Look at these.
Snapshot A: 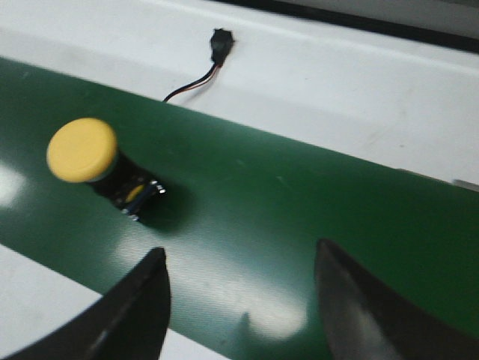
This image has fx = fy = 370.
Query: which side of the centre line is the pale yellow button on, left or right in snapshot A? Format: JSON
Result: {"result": "left"}
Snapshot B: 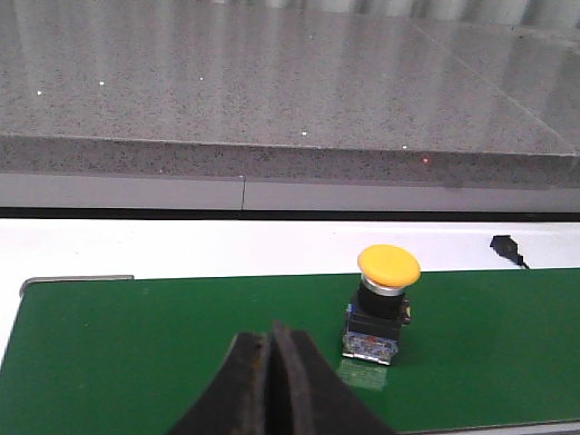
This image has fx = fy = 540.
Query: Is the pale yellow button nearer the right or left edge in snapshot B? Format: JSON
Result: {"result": "right"}
